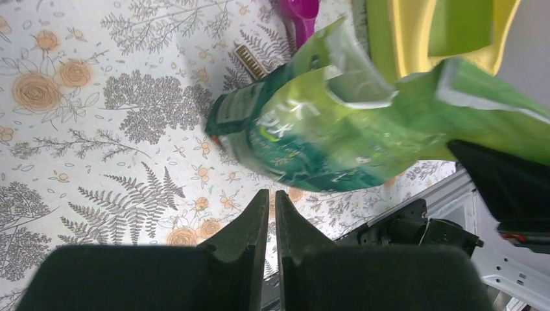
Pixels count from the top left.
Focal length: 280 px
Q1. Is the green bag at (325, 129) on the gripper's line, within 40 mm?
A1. nope

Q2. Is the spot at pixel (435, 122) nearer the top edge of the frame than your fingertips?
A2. Yep.

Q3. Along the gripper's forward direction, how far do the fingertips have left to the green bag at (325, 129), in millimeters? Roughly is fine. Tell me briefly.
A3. 92 mm from the fingertips.

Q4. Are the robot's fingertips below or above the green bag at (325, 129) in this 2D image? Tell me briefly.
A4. In the 2D image, the robot's fingertips are below the green bag at (325, 129).

